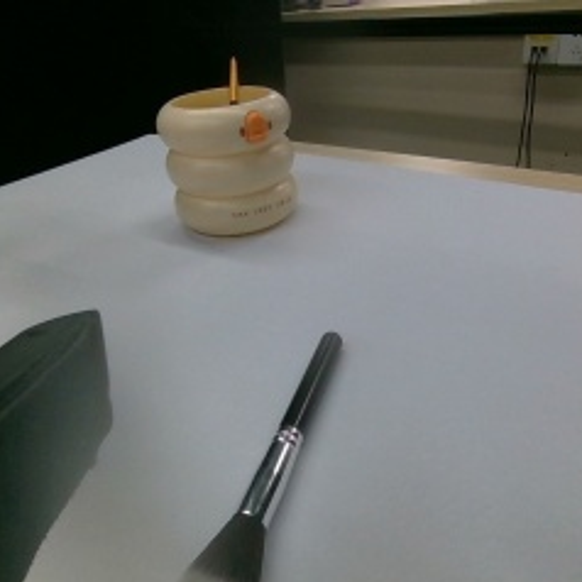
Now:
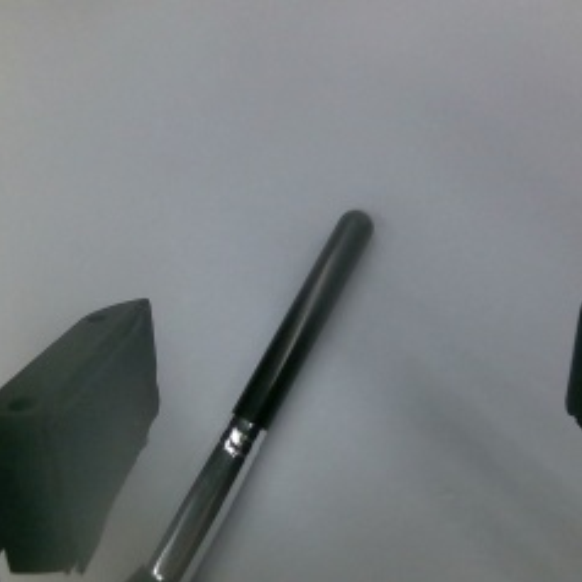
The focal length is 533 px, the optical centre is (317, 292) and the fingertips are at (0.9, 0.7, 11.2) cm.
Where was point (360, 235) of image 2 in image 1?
[338, 346]
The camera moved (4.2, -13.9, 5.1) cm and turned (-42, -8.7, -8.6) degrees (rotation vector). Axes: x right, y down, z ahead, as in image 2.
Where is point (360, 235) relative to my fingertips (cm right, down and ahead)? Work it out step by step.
Match in image 1: (338, 346)
Lens distortion: small
Corrected for the turn = (338, 346) rotated by (42, 8.7, 8.6) degrees = (464, -89)
Parallax in y = -89 − 235 = -324 px
Pixels from centre = -89 − 292 = -381 px
Depth = (focal length × move down − pixels from centre × move ahead) ÷ parallax = (533 × (-13.9) − (-381) × 5.1) ÷ (-324) = (-7408.7 − (-1943.1)) ÷ (-324) = -5465.6 ÷ (-324) = 16.9 cm
Right of the camera = (x − centre x) × depth ÷ focal length = (360 − 317) × 16.9 ÷ 533 = 1.4 cm
Down from the camera = (y − centre y) × depth ÷ focal length = (235 − 292) × 16.9 ÷ 533 = -1.8 cm
From the fingertips = (right, down, depth) − fingertips = (1.4, -1.8, 16.9) − (0.9, 0.7, 11.2) = (0.5, -2.5, 5.7) cm
Would closing now pinch that exact spot? no
